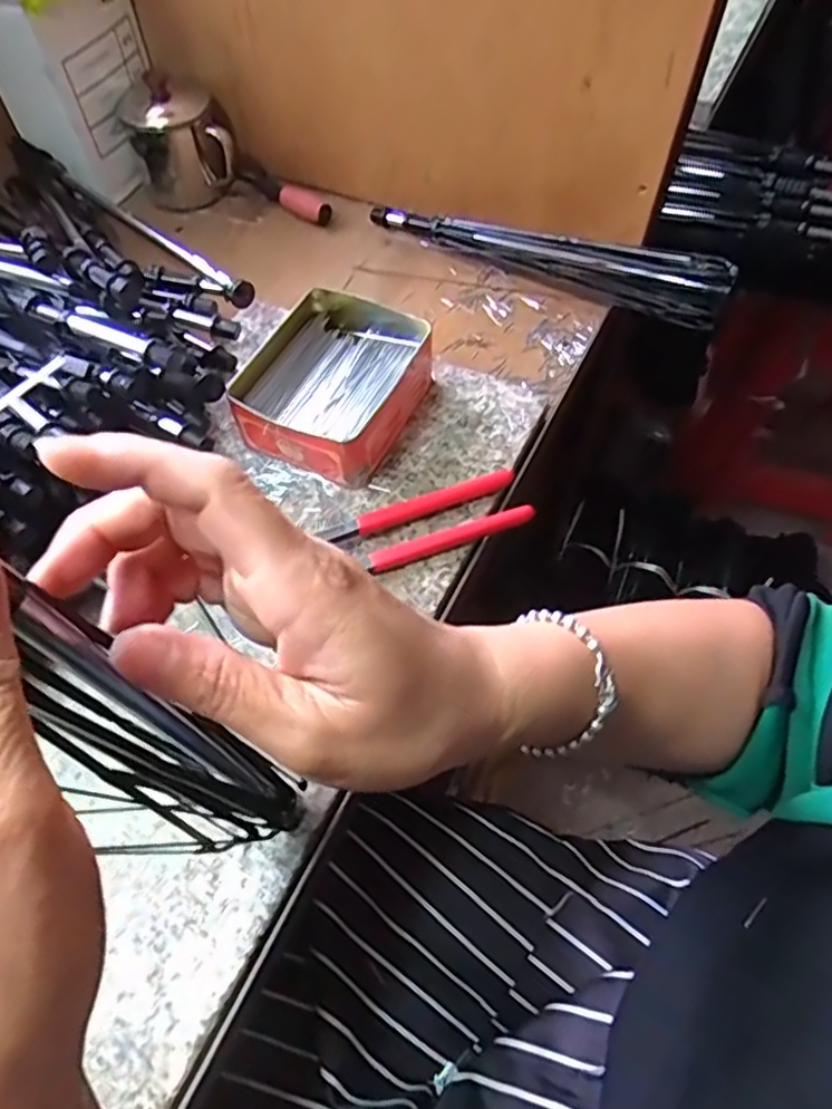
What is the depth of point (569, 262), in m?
0.544
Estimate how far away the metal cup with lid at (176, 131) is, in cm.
62.0
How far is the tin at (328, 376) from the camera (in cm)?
46.5
